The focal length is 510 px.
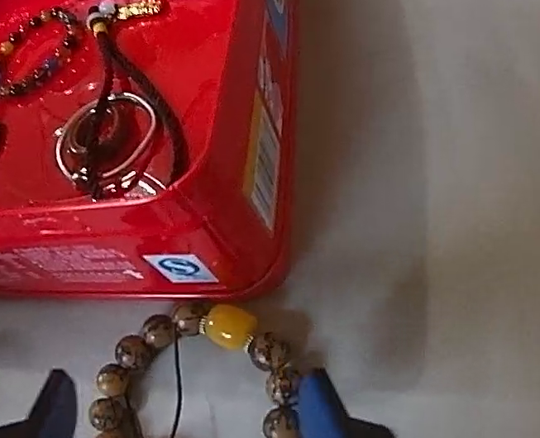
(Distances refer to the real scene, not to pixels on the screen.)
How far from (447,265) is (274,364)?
0.06 metres

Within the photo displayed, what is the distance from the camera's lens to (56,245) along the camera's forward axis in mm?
126

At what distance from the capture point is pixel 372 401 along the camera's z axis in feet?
0.45

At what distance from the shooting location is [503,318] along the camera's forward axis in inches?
5.38

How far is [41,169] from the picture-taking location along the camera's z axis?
0.693 ft

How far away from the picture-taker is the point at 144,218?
0.11 m

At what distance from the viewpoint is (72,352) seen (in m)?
0.17

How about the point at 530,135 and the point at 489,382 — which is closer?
the point at 489,382

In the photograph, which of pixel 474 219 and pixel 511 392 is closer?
pixel 511 392

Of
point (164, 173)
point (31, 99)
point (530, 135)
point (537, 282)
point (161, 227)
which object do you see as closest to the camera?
point (161, 227)

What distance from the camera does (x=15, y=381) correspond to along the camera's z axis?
166 millimetres

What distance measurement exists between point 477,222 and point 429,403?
5.7cm

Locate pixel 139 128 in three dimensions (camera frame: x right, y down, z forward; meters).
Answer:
(-0.053, -0.038, 0.203)

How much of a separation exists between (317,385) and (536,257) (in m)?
0.09

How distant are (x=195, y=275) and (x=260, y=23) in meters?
0.07

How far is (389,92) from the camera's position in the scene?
18.1cm

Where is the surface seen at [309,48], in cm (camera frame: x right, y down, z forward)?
(1.8, -6.9, 19.9)

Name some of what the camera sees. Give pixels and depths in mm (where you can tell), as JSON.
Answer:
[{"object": "wooden bead bracelet", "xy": [201, 427]}, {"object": "amber bead", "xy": [230, 326], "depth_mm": 147}]
